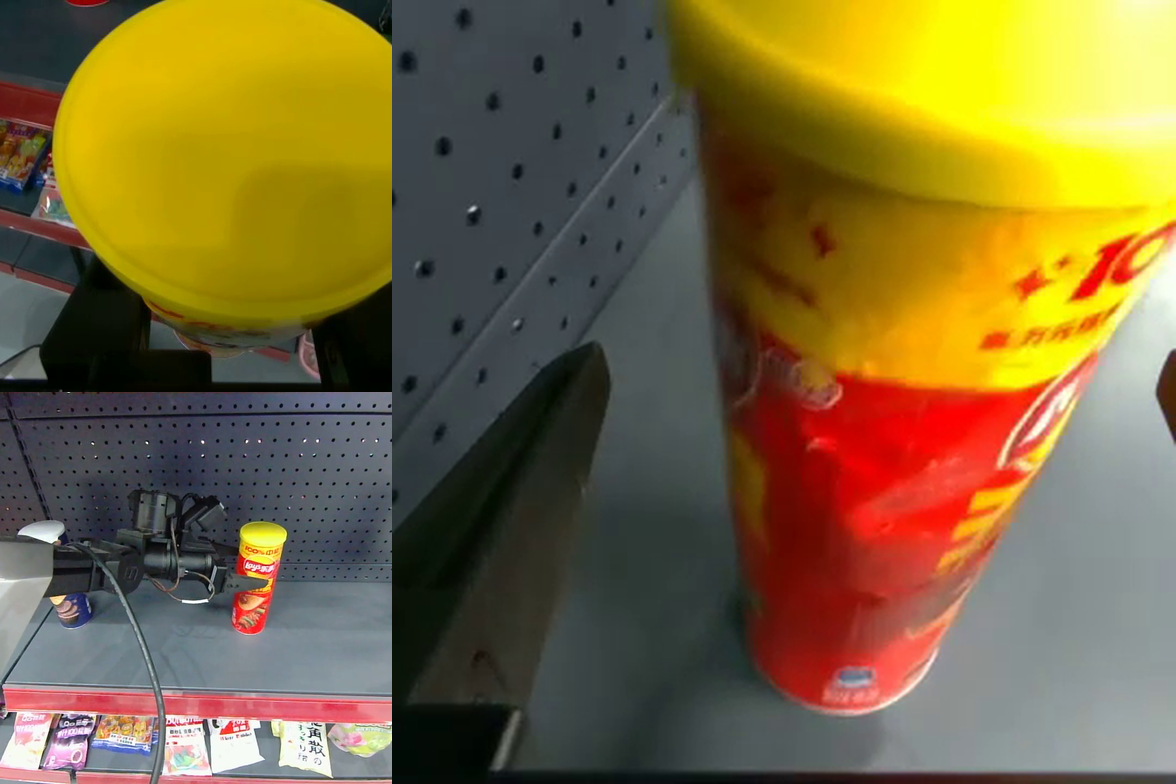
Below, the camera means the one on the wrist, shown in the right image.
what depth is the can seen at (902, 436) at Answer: ~94 millimeters
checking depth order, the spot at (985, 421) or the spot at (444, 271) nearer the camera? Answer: The spot at (985, 421)
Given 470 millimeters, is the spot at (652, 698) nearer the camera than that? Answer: Yes
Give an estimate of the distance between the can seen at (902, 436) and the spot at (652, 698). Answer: ~170 millimeters
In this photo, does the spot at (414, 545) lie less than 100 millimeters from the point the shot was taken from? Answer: Yes
